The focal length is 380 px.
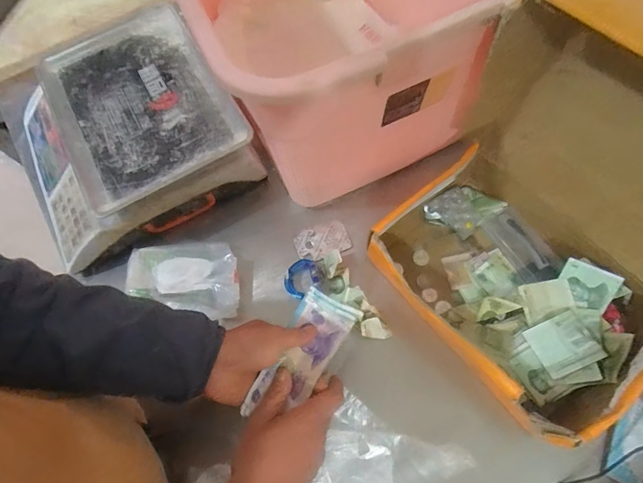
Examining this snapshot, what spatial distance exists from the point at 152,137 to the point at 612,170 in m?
0.588

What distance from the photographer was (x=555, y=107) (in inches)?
17.02

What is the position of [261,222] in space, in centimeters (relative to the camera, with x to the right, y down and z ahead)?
(-9.6, -3.0, 62.0)

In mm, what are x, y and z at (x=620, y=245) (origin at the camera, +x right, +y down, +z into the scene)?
(336, 5, 431)

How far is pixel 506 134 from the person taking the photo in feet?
1.591

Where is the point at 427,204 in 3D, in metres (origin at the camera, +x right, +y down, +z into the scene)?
(0.161, -0.056, 0.582)

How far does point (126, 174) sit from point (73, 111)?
0.150 meters

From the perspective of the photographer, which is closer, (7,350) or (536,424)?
(7,350)

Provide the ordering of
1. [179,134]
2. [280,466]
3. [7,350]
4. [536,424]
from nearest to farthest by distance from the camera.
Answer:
[7,350]
[280,466]
[536,424]
[179,134]

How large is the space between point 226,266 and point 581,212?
46.9 cm

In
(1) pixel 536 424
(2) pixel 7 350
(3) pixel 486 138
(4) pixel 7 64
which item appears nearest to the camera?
(2) pixel 7 350

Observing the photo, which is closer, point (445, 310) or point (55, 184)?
point (445, 310)

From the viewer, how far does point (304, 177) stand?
1.739ft

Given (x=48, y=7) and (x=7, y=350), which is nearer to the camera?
(x=7, y=350)

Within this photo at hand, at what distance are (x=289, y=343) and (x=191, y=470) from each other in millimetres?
237

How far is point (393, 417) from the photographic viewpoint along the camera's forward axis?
1.701 feet

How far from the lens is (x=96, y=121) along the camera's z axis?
579mm

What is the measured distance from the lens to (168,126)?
572 millimetres

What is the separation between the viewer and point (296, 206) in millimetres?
625

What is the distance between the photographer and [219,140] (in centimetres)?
55.7

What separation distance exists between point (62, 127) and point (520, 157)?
2.098 ft

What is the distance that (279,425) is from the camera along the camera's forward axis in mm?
362

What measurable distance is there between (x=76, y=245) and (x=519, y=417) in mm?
621
